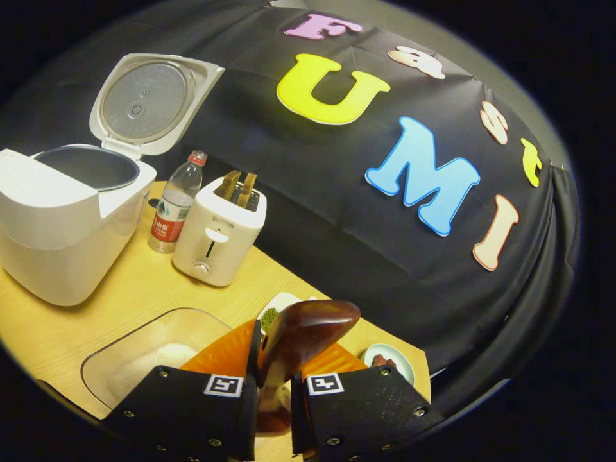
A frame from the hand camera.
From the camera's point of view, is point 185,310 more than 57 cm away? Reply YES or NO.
NO
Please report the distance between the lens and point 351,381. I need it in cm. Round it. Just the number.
6
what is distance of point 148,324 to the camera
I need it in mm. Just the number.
196
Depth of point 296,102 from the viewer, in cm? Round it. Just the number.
51
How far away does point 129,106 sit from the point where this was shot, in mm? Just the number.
197
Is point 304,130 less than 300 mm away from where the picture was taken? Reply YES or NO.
NO
